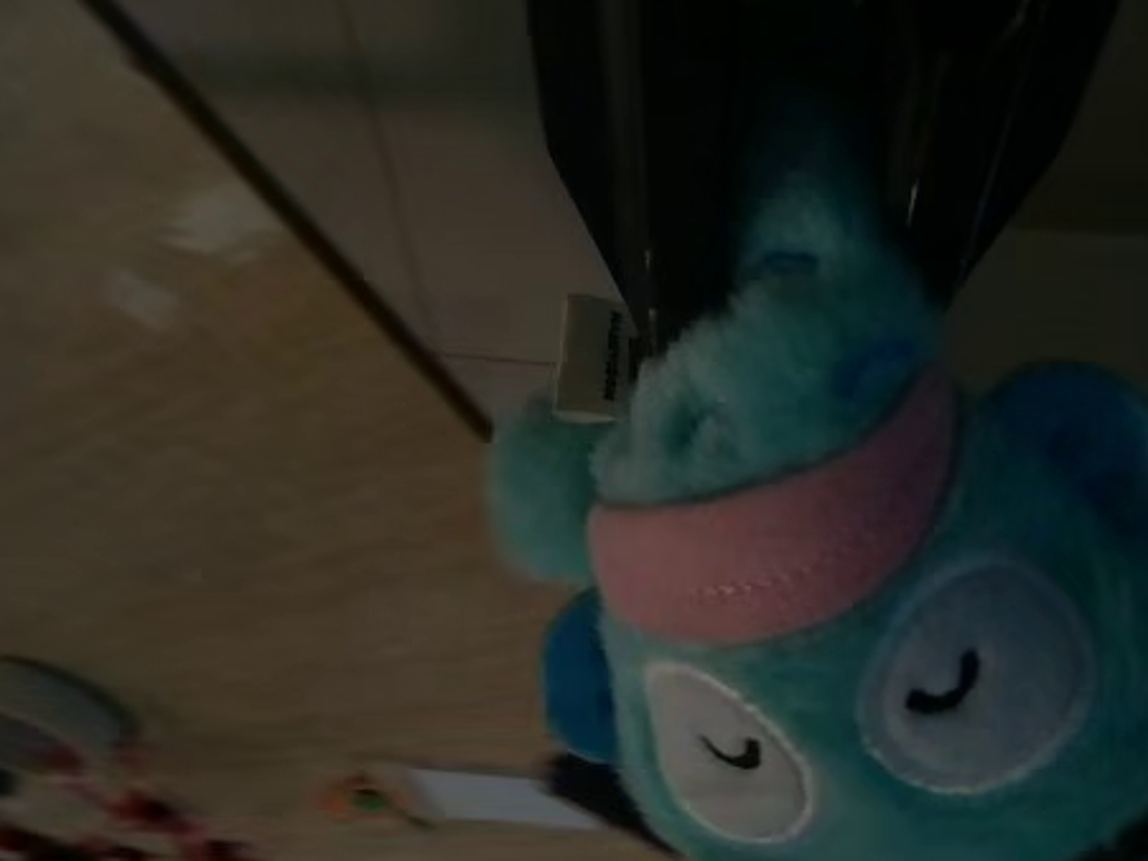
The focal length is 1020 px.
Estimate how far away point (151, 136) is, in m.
0.230
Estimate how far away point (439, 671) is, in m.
0.409
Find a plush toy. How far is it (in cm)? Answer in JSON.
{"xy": [861, 648], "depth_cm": 7.9}
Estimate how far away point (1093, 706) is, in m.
0.087
